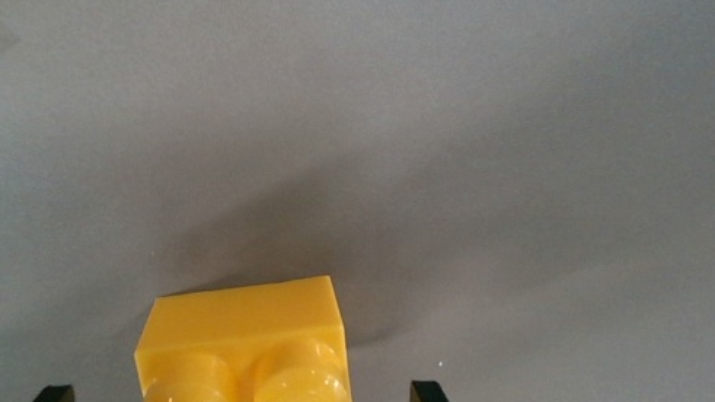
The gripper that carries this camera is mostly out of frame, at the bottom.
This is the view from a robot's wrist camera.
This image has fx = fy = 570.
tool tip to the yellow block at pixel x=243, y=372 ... 0.7 cm
